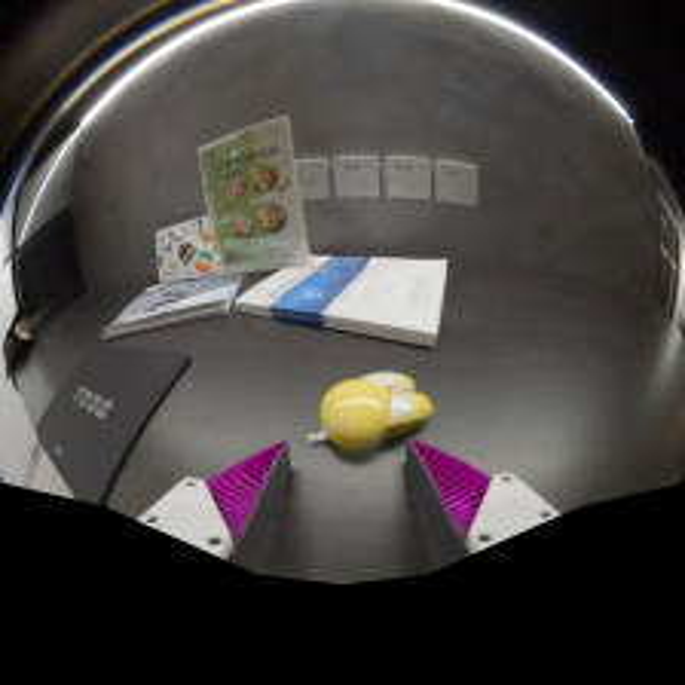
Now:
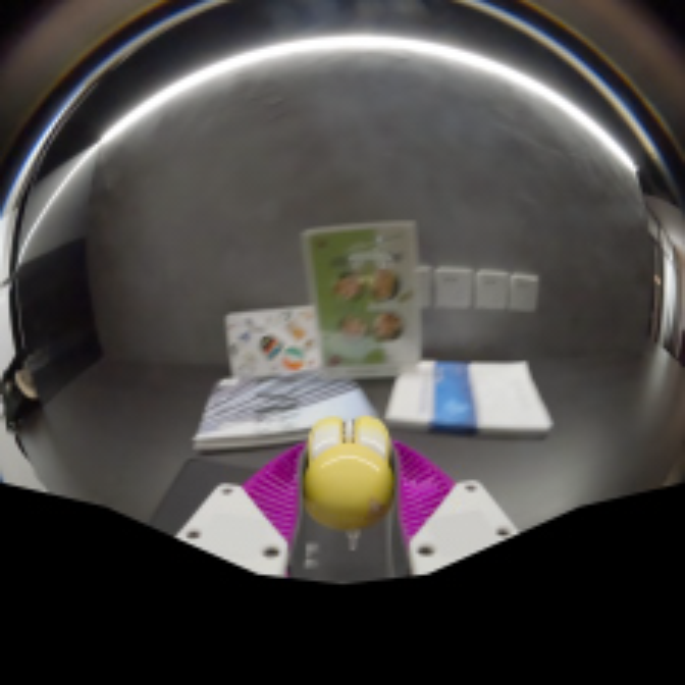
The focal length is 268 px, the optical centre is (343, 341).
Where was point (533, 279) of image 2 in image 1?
[469, 167]
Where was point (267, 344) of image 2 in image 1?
[184, 251]
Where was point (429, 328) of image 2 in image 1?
[333, 222]
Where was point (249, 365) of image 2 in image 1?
[170, 272]
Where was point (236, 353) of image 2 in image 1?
[162, 262]
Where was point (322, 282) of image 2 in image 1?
[212, 187]
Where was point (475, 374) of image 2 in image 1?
[371, 267]
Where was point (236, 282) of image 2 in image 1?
[166, 203]
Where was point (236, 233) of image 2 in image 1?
[165, 164]
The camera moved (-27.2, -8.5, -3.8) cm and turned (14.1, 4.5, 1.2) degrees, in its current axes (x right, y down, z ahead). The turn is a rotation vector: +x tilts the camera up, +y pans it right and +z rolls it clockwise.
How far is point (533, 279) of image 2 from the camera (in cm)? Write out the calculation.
Same point in image 1: (469, 167)
Lens distortion: too large to triangulate
Estimated depth ≈ 53.6 cm
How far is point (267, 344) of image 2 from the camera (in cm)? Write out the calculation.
Same point in image 1: (184, 251)
Lens distortion: too large to triangulate
Estimated depth ≈ 59.9 cm
